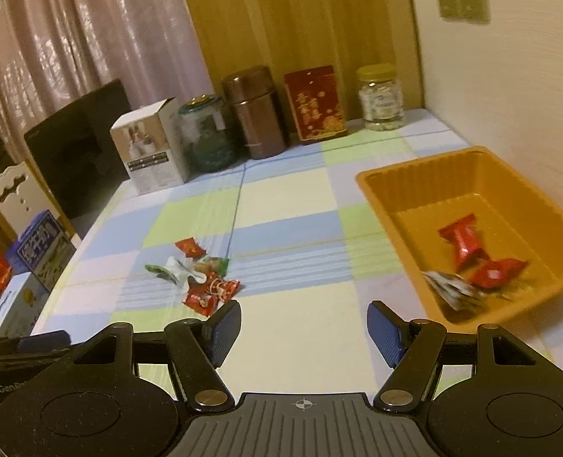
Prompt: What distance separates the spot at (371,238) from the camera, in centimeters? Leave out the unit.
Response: 40.7

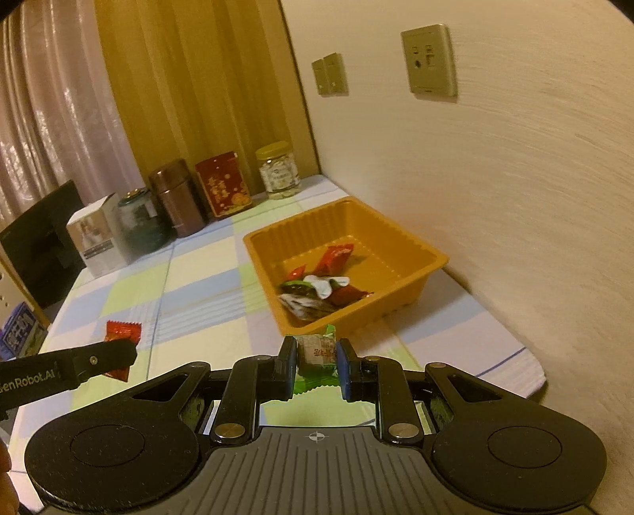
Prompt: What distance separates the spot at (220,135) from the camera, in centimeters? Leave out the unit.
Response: 72.7

